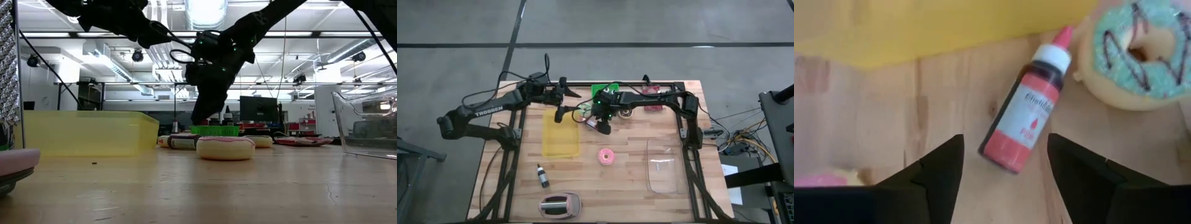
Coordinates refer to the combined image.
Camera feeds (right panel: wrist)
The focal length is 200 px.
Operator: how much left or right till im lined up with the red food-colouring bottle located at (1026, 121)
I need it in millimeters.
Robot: right by 13 millimeters
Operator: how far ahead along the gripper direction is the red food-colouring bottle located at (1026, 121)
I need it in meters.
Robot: 0.026 meters
